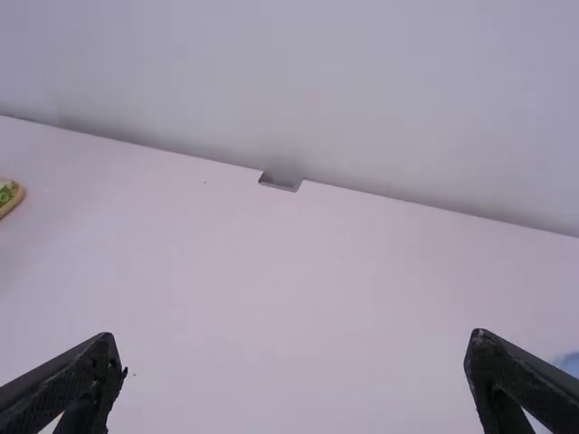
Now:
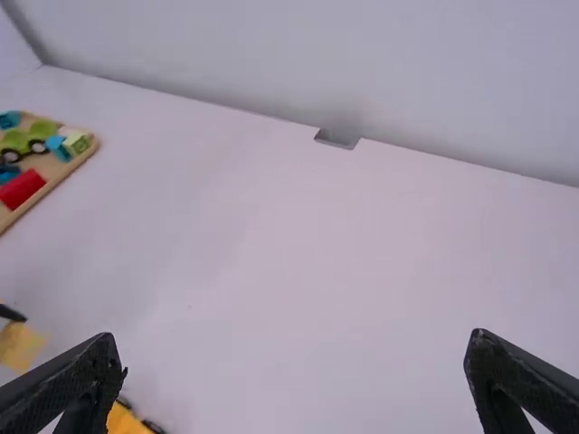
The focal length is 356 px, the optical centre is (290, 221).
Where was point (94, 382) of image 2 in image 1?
on the gripper
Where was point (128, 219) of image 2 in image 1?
[63, 276]
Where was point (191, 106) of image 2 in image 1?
[128, 150]
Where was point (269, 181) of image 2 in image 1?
[215, 227]
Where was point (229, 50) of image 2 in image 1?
[168, 96]
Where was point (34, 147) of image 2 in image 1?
out of view
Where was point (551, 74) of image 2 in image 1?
[465, 125]
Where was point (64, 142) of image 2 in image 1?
out of view
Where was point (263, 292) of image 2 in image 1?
[218, 345]
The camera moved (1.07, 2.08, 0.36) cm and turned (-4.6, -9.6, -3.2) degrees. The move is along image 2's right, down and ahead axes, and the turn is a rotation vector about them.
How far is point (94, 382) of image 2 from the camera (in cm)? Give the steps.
Match in image 1: it moves with the camera, so can't triangulate
Depth by eye ≈ 8.4 cm
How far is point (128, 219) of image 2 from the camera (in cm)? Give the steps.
Match in image 1: (63, 276)
Lens distortion: small
Without the rotation = (63, 276) rotated by (4.6, 9.6, 3.2) degrees = (139, 234)
Shift in y = 234 - 219 = 15 px
Pixels from centre = 234 - 221 = 13 px
Depth = (focal length · move down - pixels from centre · move ahead) / shift = (356 · 2.08 - 13 · 0.36) / 15 = (740.48 - 4.68) / 15 = 735.8 / 15 = 49.1 cm
